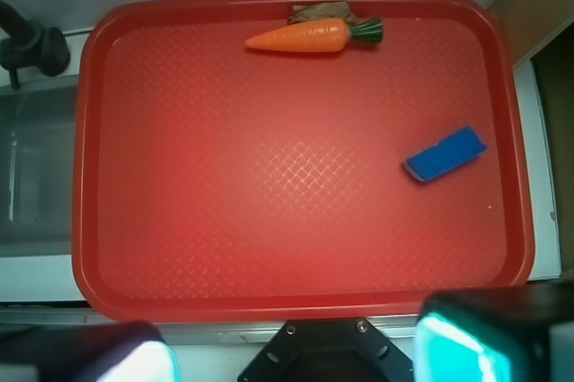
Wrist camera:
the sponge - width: 3 cm
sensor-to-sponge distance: 30 cm
